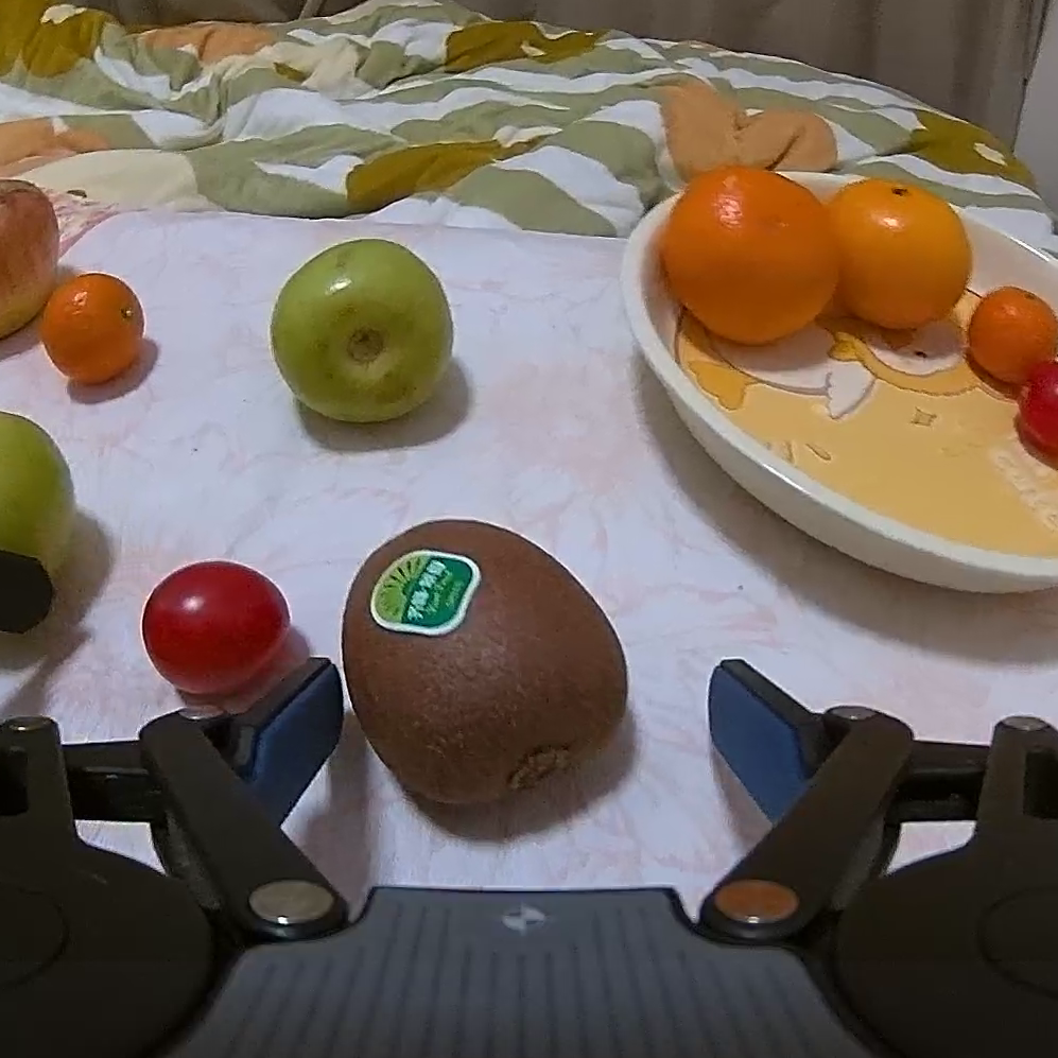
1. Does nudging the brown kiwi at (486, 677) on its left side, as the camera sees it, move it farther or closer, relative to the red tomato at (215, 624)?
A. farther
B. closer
A
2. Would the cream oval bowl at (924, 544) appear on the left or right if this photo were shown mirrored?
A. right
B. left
B
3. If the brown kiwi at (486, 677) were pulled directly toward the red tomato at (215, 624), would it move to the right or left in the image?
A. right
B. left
B
